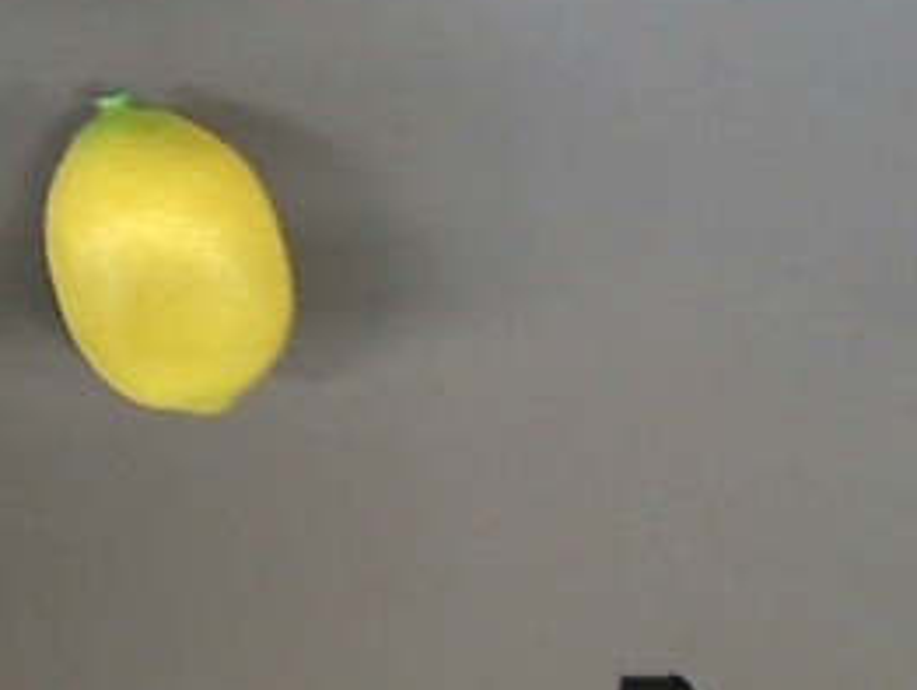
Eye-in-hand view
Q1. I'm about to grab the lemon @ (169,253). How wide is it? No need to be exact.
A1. about 8 cm

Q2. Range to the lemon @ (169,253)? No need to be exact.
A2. about 35 cm

